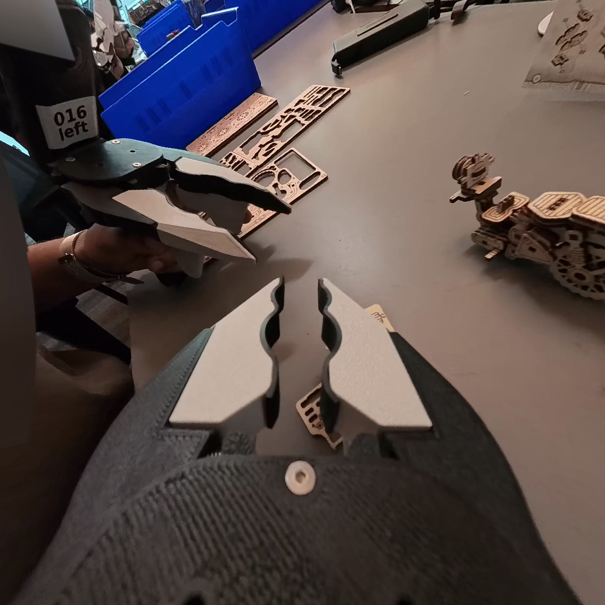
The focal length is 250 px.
What's nearer the camera in this picture, point <265, 412> or point <276, 80>?
=> Pretty sure it's point <265, 412>.
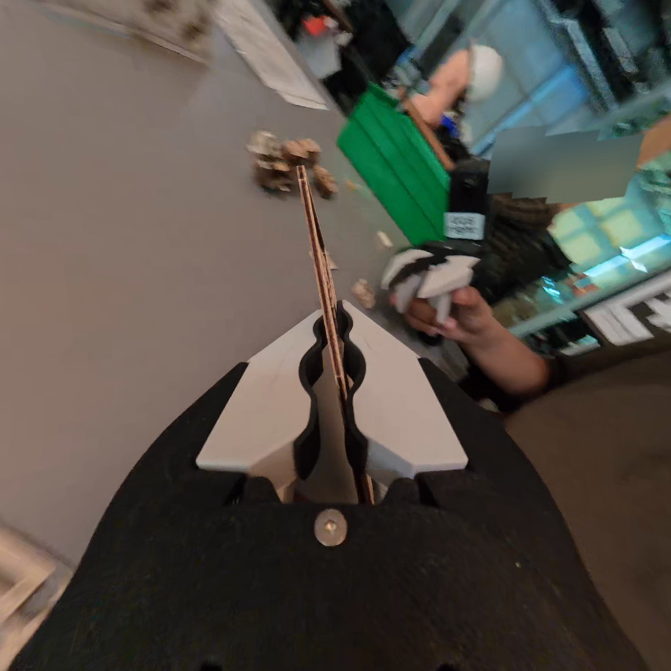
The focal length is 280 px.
What's nearer the camera in this picture, point <574, 396> or point <208, 404>?
=> Pretty sure it's point <208, 404>.
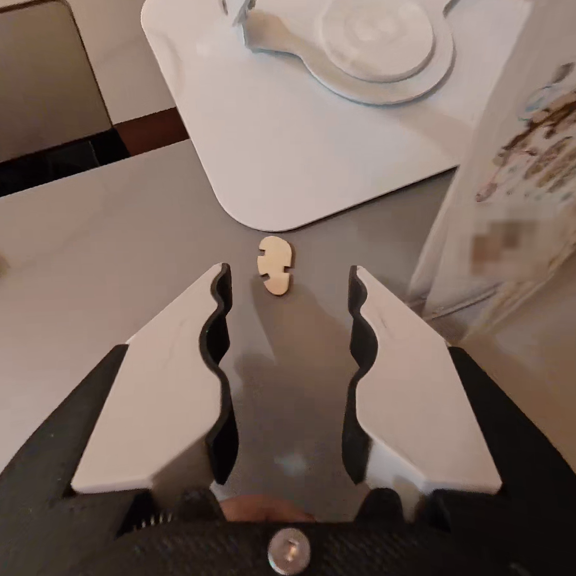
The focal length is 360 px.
What's nearer the camera in this picture, point <442, 404> or point <542, 379>?
=> Pretty sure it's point <442, 404>.
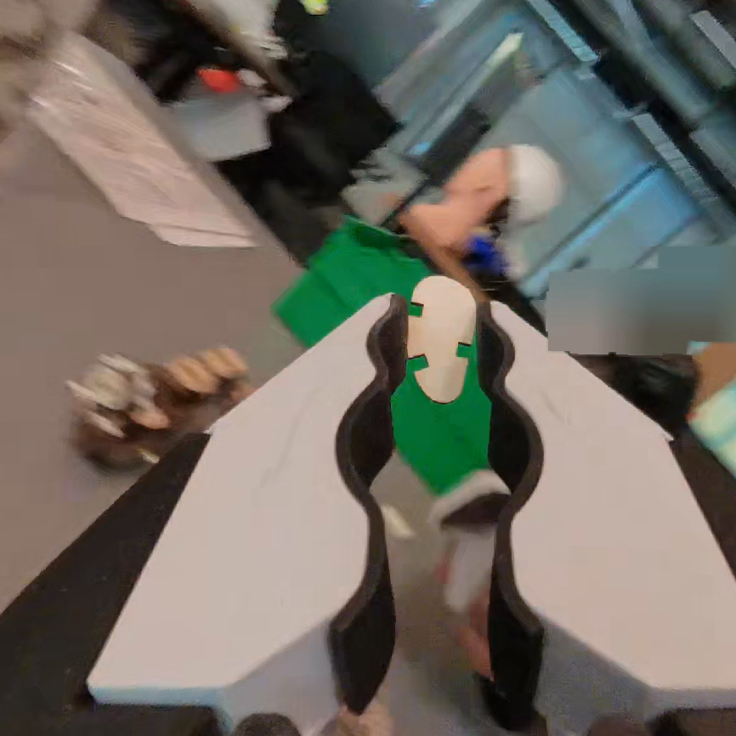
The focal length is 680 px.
What's nearer the camera in this picture, point <561, 469> or point <48, 181>?
=> Pretty sure it's point <561, 469>.
